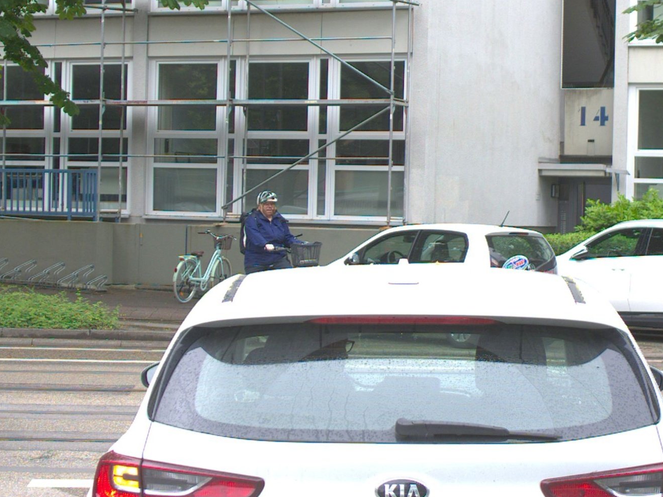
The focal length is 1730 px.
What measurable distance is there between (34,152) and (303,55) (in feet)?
29.8

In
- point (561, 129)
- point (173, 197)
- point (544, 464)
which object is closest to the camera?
point (544, 464)

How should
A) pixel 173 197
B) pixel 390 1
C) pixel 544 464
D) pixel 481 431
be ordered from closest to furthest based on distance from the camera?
1. pixel 544 464
2. pixel 481 431
3. pixel 390 1
4. pixel 173 197

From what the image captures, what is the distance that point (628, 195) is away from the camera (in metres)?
35.3

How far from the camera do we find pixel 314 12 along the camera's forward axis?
30610 millimetres

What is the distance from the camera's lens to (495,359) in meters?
4.34

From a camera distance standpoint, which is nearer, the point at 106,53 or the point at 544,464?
the point at 544,464

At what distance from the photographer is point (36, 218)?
31111 millimetres

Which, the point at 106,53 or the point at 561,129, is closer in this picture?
the point at 106,53

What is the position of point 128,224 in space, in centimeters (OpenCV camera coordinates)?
(-361, -43, 3082)

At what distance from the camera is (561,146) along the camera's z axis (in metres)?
35.8

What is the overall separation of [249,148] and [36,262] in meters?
4.32

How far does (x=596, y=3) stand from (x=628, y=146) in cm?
423

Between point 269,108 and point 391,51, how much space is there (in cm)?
619

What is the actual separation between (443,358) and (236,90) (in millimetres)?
27266

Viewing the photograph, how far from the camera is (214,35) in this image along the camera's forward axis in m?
31.4

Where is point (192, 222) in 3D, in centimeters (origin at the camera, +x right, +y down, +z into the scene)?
(-244, -45, 3047)

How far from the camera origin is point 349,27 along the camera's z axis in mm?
30301

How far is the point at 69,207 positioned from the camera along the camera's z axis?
32.8 metres

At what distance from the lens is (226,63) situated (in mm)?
31398

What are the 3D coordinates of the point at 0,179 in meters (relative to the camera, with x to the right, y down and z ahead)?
(-6.36, -1.31, 33.33)

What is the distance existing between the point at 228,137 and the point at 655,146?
940cm

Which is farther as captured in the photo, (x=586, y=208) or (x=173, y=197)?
(x=586, y=208)
